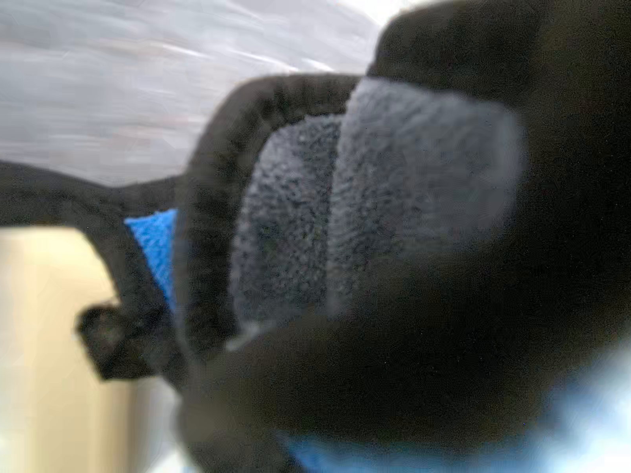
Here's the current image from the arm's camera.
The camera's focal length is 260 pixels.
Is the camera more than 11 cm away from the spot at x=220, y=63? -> No.
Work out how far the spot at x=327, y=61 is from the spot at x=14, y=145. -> Approx. 10 cm.
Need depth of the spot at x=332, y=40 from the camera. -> Approx. 10 cm.
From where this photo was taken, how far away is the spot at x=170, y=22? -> Approx. 8 cm.
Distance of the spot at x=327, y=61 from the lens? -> Approx. 10 cm.
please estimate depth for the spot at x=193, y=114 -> Approx. 8 cm.
